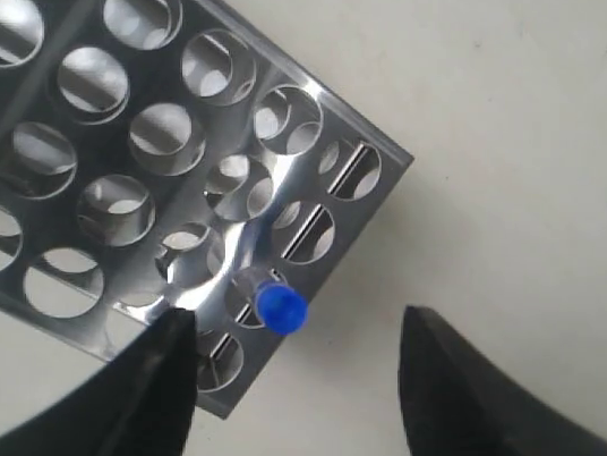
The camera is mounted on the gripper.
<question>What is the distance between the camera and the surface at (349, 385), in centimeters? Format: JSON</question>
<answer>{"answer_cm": 30.8}</answer>
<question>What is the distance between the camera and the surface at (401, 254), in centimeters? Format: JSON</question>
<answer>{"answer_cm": 29.7}</answer>
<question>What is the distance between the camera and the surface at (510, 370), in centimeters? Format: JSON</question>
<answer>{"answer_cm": 33.8}</answer>
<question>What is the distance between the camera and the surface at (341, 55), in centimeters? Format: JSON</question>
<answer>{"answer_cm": 25.9}</answer>
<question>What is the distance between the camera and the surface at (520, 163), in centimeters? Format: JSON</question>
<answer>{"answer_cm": 30.3}</answer>
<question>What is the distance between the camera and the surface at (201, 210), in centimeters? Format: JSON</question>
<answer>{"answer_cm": 17.2}</answer>
